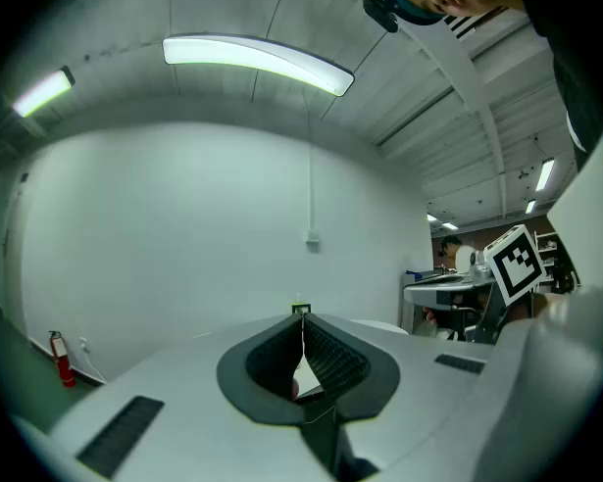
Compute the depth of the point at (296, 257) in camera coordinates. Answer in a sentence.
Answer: In this image, the depth of the point at (296, 257) is roughly 103.1 cm.
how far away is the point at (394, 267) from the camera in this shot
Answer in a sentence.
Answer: The point at (394, 267) has a depth from the camera of 140.4 cm.
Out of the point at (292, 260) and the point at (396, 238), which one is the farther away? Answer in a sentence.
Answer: Between the point at (292, 260) and the point at (396, 238), the greater distance from the camera belongs to the point at (396, 238).
